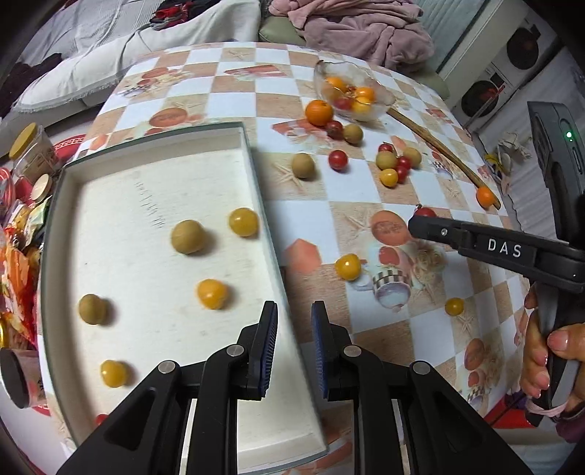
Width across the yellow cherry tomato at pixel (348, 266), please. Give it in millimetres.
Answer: 22 mm
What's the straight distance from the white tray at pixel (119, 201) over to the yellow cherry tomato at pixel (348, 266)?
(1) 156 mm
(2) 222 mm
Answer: (2) 222 mm
